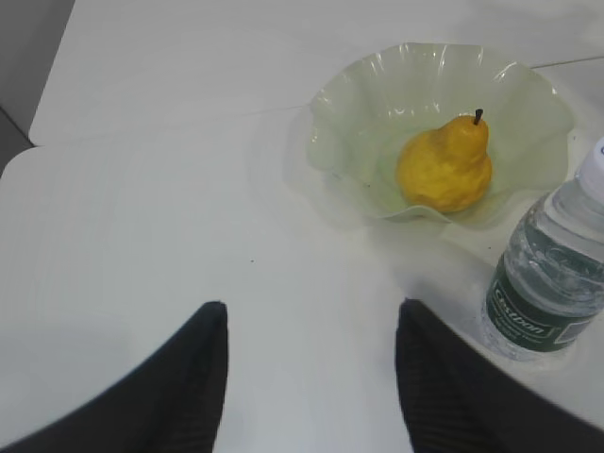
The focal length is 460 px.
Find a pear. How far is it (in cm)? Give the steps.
Position in the image: (445, 168)
Edges: (400, 189), (487, 152)
Apparent span = sqrt((487 - 400)^2 + (189 - 152)^2) = 95 px
Real span ≈ 7.0 cm
Depth = focal length * real span / apparent span = 460 * 7.0 / 95 = 33.9 cm
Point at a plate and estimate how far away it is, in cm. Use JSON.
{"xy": [352, 113], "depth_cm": 45.0}
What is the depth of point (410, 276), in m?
0.365
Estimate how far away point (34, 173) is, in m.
0.486
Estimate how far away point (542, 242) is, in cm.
23.7
